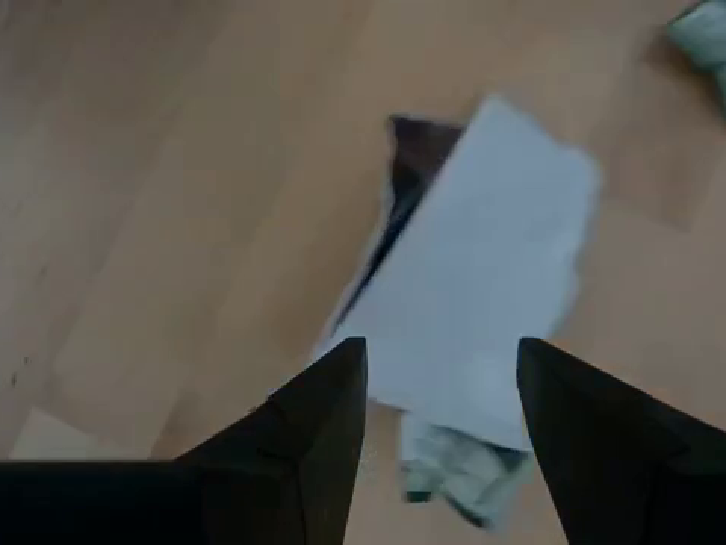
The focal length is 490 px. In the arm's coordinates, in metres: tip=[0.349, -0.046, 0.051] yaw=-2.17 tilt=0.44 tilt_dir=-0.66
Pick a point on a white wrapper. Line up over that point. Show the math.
White wrapper: at (484, 280)
Spot straight below the gripper: (432, 351)
Error right in the image ≈ 0.017 m
Error up in the image ≈ 0.023 m
Image right, in the arm's axes = (cos(yaw), sin(yaw)) = (cos(-2.17), sin(-2.17)) = (-0.564, -0.826)
Image up, in the arm's axes = (-sin(yaw), cos(yaw)) = (0.826, -0.564)
Move = error right × image right + error up × image up = 0.017 × (-0.564, -0.826) + 0.023 × (0.826, -0.564) = (0.009, -0.027) m
Target = tip + move = (0.349, -0.046) + (0.009, -0.027) = (0.358, -0.073) m
Distance to move = √(0.009² + (-0.027)²) = 0.028 m
Lined up to begin with (within 0.02 m)? 0.028 ≥ 0.02, so no
